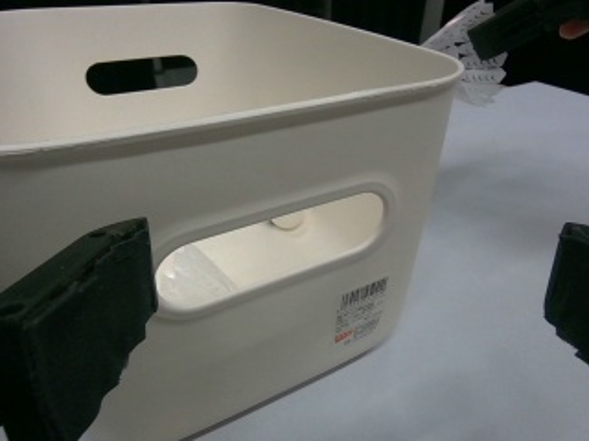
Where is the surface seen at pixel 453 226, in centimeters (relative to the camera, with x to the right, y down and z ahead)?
(12.8, 0.5, 31.4)

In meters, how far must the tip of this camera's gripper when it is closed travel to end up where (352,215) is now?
0.148

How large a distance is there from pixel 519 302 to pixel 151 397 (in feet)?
0.716

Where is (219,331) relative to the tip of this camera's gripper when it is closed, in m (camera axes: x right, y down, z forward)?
(-0.042, 0.032, 0.032)

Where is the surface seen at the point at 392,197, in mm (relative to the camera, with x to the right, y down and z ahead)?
(38, -9, 154)

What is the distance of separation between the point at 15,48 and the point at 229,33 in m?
0.147

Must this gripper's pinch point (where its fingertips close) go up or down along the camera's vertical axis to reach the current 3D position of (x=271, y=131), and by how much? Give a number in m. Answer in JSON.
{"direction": "up", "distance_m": 0.033}

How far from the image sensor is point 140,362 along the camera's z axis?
0.447ft

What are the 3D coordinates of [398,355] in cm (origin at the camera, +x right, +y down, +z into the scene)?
(5.7, 7.4, 21.4)

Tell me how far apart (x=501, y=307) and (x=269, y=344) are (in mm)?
160

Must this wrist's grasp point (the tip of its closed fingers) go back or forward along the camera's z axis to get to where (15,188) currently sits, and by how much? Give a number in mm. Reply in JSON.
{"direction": "back", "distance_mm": 19}

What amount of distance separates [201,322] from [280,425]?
80 millimetres

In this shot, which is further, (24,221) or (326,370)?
(326,370)

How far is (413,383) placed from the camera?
7.89 inches

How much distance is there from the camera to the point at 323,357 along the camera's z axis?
18.8 centimetres

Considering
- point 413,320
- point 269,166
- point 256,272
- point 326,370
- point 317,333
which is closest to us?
point 269,166

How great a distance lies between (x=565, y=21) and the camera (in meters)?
0.230

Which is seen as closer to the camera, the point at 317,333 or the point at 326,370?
the point at 317,333

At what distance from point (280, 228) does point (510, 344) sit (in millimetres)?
171

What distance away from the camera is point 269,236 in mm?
299

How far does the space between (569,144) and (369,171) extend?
432 millimetres

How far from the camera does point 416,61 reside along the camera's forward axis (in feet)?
0.575

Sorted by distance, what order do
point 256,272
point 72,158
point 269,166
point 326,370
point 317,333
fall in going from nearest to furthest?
point 72,158
point 269,166
point 317,333
point 326,370
point 256,272

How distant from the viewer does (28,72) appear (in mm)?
279

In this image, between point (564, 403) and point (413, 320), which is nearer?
point (564, 403)

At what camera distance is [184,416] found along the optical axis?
0.162 meters

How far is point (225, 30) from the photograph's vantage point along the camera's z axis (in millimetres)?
326
